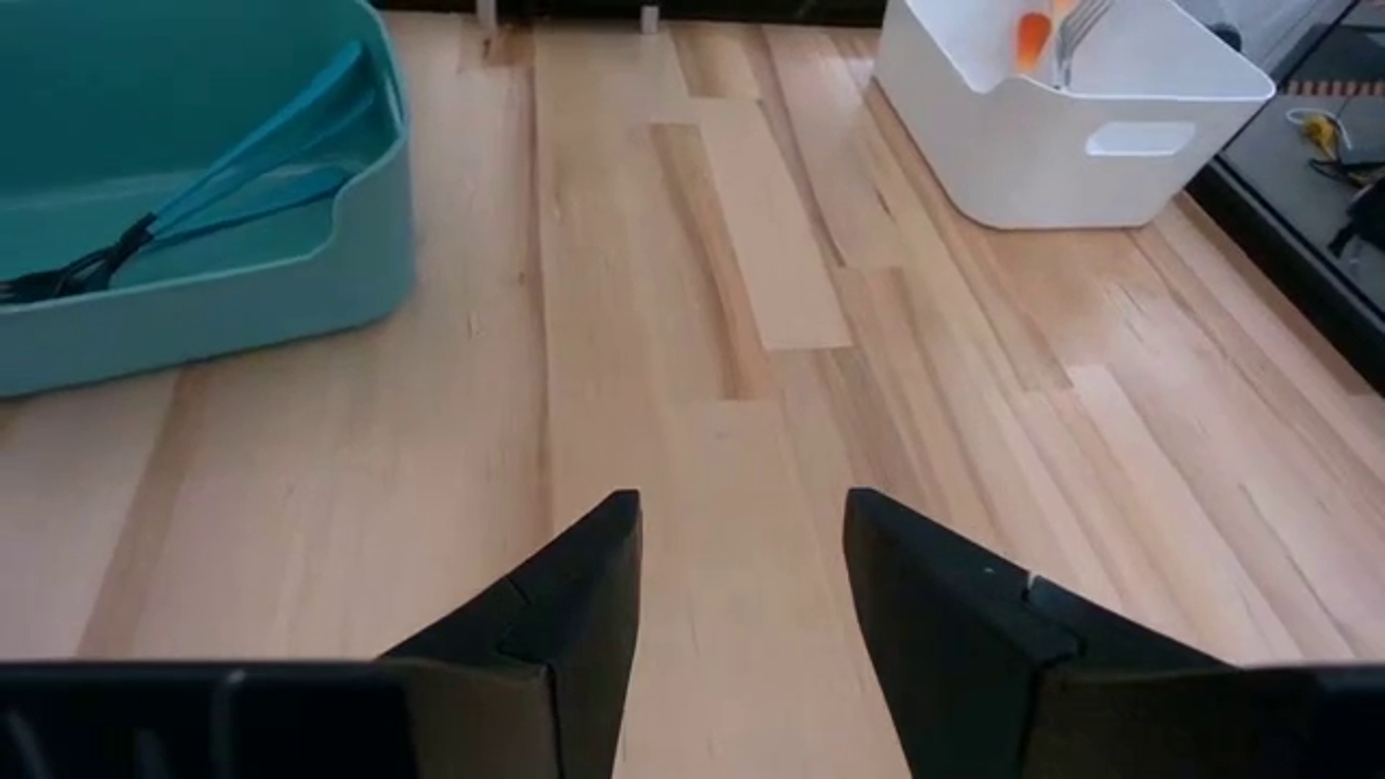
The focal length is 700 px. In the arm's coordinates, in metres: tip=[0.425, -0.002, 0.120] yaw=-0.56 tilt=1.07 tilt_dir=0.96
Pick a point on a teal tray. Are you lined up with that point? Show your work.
Teal tray: pixel (141, 78)
Spot straight below the gripper: (677, 738)
Gap right in the image ≈ -0.235 m
Gap up in the image ≈ 0.232 m
Image right, in the arm's axes = (cos(yaw), sin(yaw)) = (cos(-0.56), sin(-0.56)) = (0.847, -0.531)
Image up, in the arm's axes = (-sin(yaw), cos(yaw)) = (0.531, 0.847)
Move = gap right × image right + gap up × image up = -0.235 × (0.847, -0.531) + 0.232 × (0.531, 0.847) = (-0.076, 0.321) m
New position = tip + move = (0.425, -0.002) + (-0.076, 0.321) = (0.349, 0.319) m
Length of the move = √((-0.076)² + 0.321²) = 0.330 m
Lined up (within 0.02 m)? 0.330 ≥ 0.02, so no
